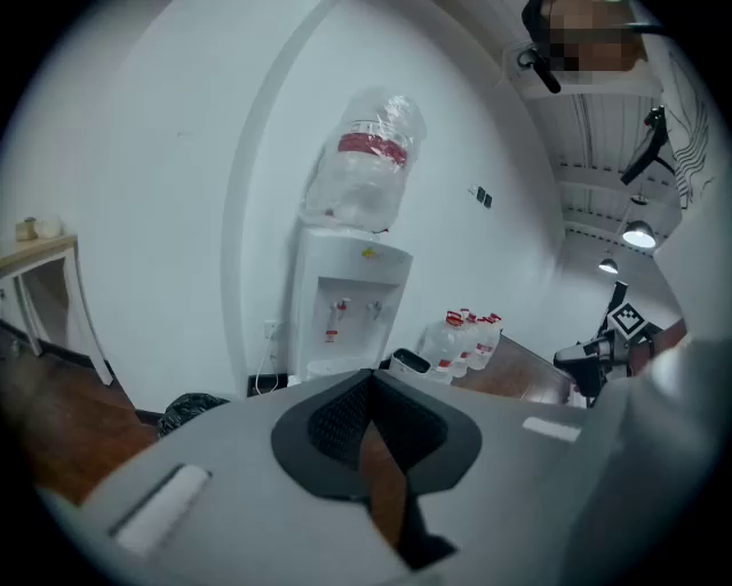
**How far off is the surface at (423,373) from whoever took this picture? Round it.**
91 cm from the camera.

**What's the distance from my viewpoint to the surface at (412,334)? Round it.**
The surface at (412,334) sits about 111 cm away.

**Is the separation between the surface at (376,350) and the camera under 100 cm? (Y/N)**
Y.

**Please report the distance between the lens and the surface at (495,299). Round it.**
Its depth is about 154 cm.

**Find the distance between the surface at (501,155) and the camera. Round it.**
The camera is 95 cm from the surface at (501,155).

